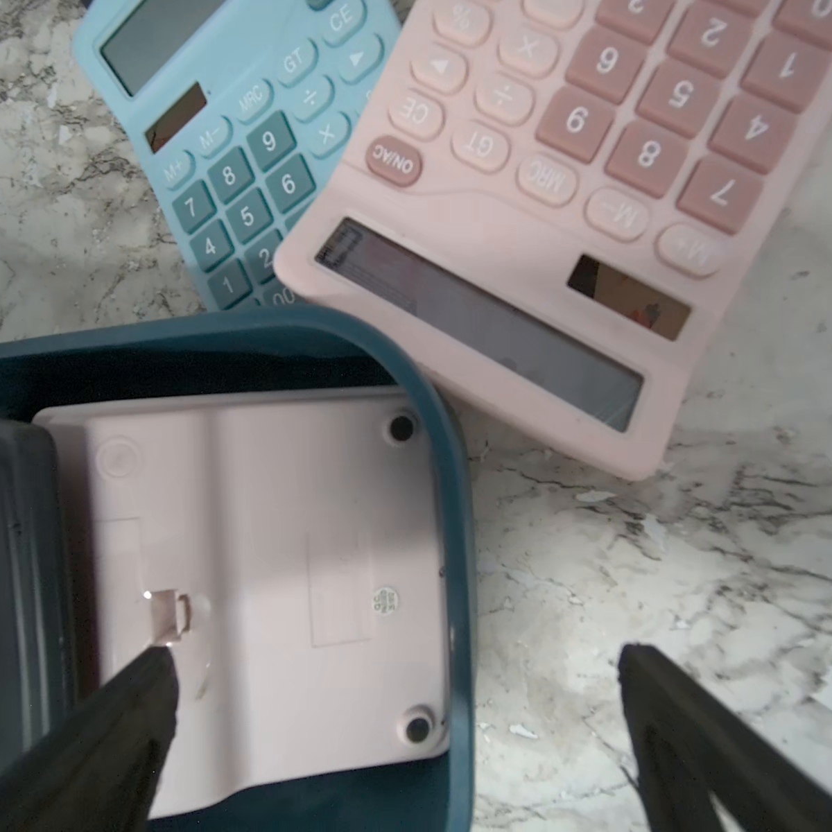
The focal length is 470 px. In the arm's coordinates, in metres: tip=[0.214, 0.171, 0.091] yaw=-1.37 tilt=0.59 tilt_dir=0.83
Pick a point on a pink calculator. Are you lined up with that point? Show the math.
Pink calculator: pixel (538, 220)
Where the gripper would land: (474, 556)
Error right in the picture: about 0.025 m
Error up in the picture: about 0.103 m
Picture right, in the arm's axes = (cos(yaw), sin(yaw)) = (cos(-1.37), sin(-1.37)) = (0.199, -0.980)
Picture up, in the arm's axes = (-sin(yaw), cos(yaw)) = (0.980, 0.199)
Move = error right * picture right + error up * picture up = 0.025 * (0.199, -0.980) + 0.103 * (0.980, 0.199) = (0.106, -0.004) m
Goal = tip + move = (0.214, 0.171) + (0.106, -0.004) = (0.320, 0.167) m
Length of the move = sqrt(0.106^2 + (-0.004)^2) = 0.106 m
Lined up (within 0.02 m)? 0.106 >= 0.02, so no
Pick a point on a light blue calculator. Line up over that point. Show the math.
Light blue calculator: pixel (233, 84)
Where the gripper would land: (474, 556)
Error right in the picture: about -0.084 m
Error up in the picture: about 0.166 m
Picture right, in the arm's axes = (cos(yaw), sin(yaw)) = (cos(-1.37), sin(-1.37)) = (0.199, -0.980)
Picture up, in the arm's axes = (-sin(yaw), cos(yaw)) = (0.980, 0.199)
Move = error right * picture right + error up * picture up = -0.084 * (0.199, -0.980) + 0.166 * (0.980, 0.199) = (0.146, 0.115) m
Goal = tip + move = (0.214, 0.171) + (0.146, 0.115) = (0.360, 0.286) m
Length of the move = sqrt(0.146^2 + 0.115^2) = 0.186 m
Lined up before the move (within 0.02 m)? 0.186 >= 0.02, so no
